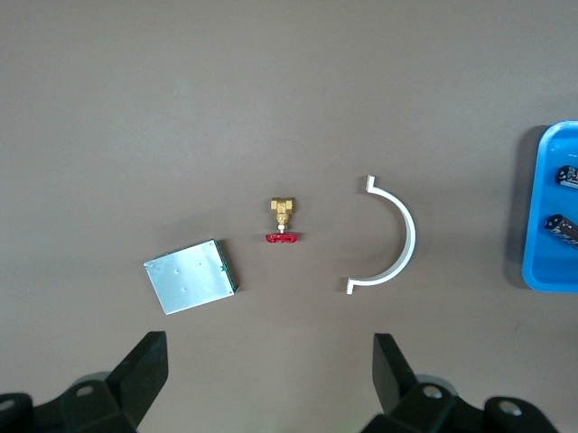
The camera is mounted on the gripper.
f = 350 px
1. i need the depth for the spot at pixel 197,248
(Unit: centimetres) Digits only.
57.2
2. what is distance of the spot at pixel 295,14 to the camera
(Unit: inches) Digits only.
21.0
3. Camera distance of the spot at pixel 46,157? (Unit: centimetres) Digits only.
59.9
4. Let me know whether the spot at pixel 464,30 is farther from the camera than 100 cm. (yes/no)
no
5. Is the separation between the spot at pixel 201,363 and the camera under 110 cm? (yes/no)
yes
